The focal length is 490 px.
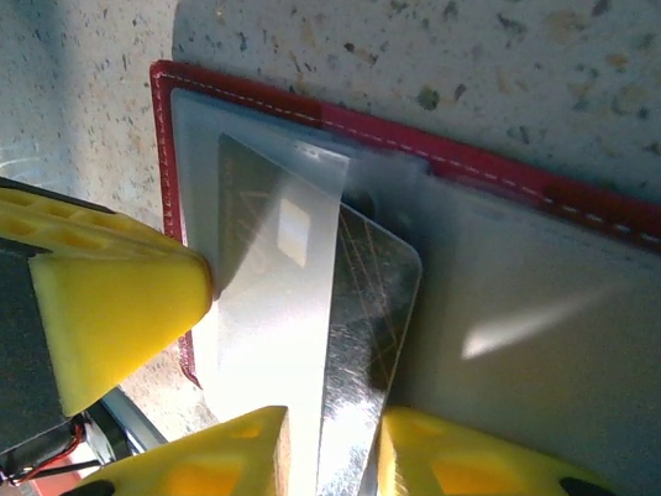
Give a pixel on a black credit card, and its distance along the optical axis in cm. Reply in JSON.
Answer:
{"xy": [367, 319], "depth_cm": 8.4}

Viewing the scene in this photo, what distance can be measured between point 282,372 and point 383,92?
0.07 m

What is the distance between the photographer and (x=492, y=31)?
0.06 meters

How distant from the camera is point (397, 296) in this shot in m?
0.08

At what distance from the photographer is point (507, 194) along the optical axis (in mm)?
66

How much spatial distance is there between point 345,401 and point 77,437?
0.36 m

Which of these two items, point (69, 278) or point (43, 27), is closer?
point (69, 278)

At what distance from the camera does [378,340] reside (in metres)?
0.08

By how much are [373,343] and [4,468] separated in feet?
1.24

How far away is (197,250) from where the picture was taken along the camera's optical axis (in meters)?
0.12

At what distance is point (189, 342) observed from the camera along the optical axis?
0.513 feet

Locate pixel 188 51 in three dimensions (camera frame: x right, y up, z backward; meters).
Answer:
(-0.034, 0.047, -0.114)

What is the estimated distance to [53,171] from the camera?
23.0 centimetres

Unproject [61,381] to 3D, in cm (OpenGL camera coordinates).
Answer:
(-5.4, -2.7, -9.6)

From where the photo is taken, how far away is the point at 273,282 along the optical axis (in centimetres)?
10.3

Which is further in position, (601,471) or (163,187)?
(163,187)

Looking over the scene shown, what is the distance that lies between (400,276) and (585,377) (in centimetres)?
2.9

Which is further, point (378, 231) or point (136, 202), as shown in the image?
point (136, 202)
